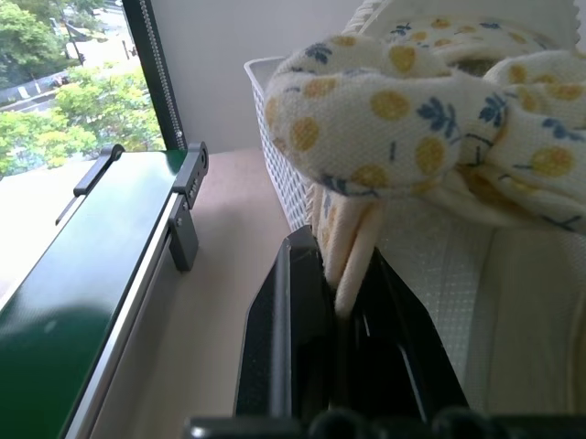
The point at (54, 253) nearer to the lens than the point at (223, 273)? yep
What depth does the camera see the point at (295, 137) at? 2.3 inches
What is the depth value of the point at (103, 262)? 10.5 inches
